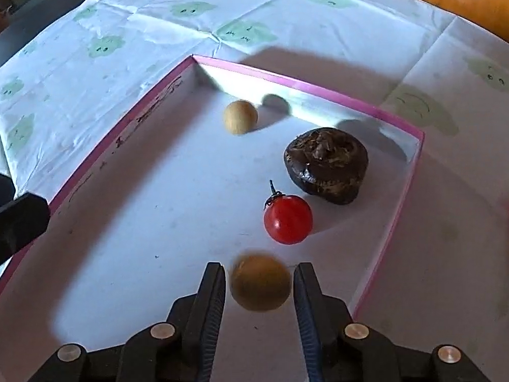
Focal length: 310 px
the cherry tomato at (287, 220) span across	2.8 cm
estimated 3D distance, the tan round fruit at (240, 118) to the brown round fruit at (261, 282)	12.6 cm
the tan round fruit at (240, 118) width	2.3 cm
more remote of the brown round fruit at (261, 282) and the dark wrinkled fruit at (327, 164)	The dark wrinkled fruit
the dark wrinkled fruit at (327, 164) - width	4.8 cm
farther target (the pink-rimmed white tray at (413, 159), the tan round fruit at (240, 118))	The tan round fruit
